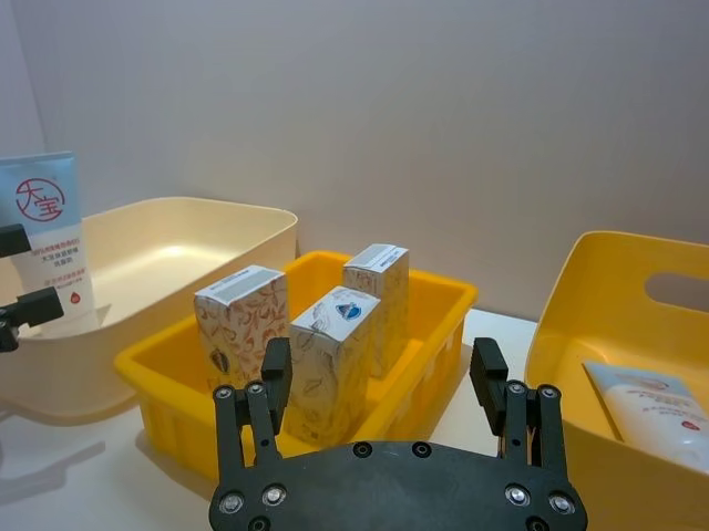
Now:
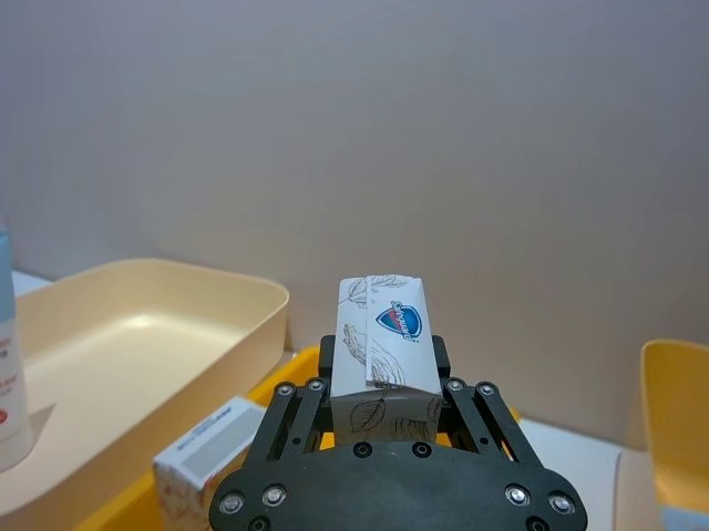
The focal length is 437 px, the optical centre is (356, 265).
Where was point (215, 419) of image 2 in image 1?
[237, 275]
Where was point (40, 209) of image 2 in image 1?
[81, 161]
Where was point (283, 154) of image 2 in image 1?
[288, 95]
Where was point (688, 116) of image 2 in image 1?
[617, 40]
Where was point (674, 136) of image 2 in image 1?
[606, 58]
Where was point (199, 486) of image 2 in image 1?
[226, 305]
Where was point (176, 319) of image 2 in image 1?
[203, 247]
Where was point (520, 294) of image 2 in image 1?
[488, 205]
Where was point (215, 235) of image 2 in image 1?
[233, 172]
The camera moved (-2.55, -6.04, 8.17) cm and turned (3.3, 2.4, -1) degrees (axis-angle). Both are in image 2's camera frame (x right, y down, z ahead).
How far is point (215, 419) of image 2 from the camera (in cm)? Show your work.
Same point in image 1: (237, 275)
Lens distortion: small
Without the rotation = (237, 275) rotated by (-3.3, -2.4, 1) degrees = (216, 298)
Shift in y = 298 − 419 = -121 px
Pixels from centre = 298 − 265 = 33 px
Depth = (focal length × move down − pixels from centre × move ahead) ÷ shift = (437 × (-6.04) − 33 × 8.17) ÷ (-121) = (-2639.48 − 269.61) ÷ (-121) = -2909.09 ÷ (-121) = 24.0 cm
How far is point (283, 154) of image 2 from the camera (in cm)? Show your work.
Same point in image 1: (288, 95)
Lens distortion: small
Without the rotation = (288, 95) rotated by (-3.3, -2.4, 1) degrees = (273, 121)
Shift in y = 121 − 154 = -33 px
Pixels from centre = 121 − 265 = -144 px
Depth = (focal length × move down − pixels from centre × move ahead) ÷ shift = (437 × (-6.04) − (-144) × 8.17) ÷ (-33) = (-2639.48 − (-1176.48)) ÷ (-33) = -1463 ÷ (-33) = 44.3 cm
